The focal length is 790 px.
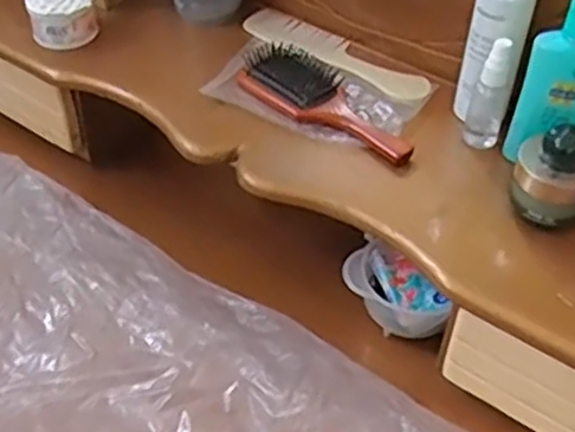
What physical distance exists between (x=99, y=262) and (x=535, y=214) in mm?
396

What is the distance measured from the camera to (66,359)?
675 millimetres

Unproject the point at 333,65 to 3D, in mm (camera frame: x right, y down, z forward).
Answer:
(44, -145, 762)

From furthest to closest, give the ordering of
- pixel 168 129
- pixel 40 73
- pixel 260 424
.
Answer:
pixel 40 73 → pixel 168 129 → pixel 260 424

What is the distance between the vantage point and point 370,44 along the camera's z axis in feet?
2.640

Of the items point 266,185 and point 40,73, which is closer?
point 266,185

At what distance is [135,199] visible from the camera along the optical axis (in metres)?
0.878

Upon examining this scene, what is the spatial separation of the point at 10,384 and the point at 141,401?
120 mm

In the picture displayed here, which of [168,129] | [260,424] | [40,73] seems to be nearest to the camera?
[260,424]

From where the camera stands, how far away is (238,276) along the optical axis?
83.0 cm

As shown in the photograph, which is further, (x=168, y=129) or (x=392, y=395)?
(x=168, y=129)

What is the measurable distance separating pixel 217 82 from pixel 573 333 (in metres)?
0.382

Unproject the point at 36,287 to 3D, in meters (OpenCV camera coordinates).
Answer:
(-0.234, 0.066, 0.724)

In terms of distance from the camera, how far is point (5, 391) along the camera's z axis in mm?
663

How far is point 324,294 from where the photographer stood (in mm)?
801

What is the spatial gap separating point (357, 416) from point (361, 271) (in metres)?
0.135

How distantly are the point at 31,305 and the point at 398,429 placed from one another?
34.3 cm

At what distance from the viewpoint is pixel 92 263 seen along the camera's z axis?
0.746 m

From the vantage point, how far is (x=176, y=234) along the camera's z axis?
0.852 m

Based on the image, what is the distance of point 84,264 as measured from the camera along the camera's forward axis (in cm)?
74.5

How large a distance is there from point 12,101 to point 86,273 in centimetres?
25.1

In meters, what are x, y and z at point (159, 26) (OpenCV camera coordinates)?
(-0.136, -0.201, 0.832)

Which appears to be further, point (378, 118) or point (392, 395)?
point (378, 118)
